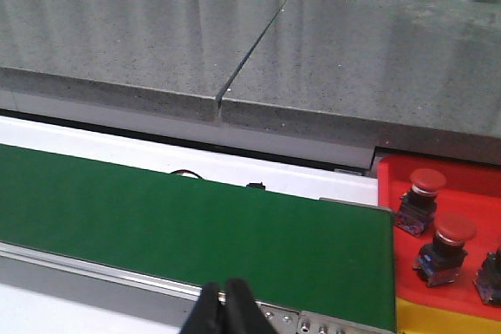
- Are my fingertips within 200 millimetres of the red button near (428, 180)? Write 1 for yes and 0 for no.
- 0
